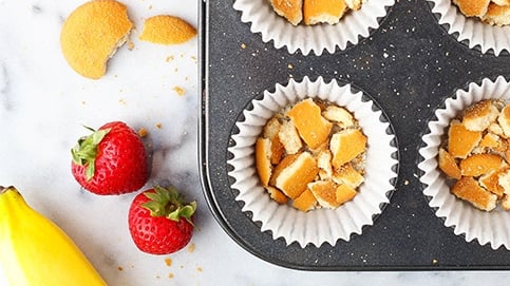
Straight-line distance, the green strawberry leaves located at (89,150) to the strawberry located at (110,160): 1.0 cm.
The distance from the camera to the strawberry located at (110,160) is 51.5 cm.
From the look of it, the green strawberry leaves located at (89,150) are 51.3 cm from the camera.
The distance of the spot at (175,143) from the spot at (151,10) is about 6.0 cm.
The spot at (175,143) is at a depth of 54.1 cm.
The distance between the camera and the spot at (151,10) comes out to 53.8 cm.
